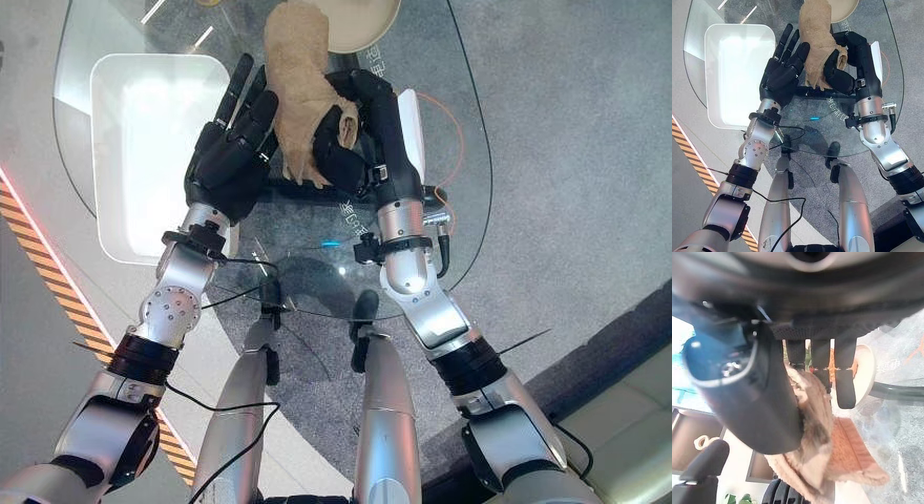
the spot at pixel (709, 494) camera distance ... 12.9 centimetres.
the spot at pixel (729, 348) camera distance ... 5.4 centimetres.
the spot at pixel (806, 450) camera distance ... 10.3 centimetres.
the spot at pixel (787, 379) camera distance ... 7.5 centimetres.
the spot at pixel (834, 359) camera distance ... 11.2 centimetres.
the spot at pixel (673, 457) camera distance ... 124.9 centimetres.
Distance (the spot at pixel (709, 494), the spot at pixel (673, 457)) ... 153.2 centimetres.
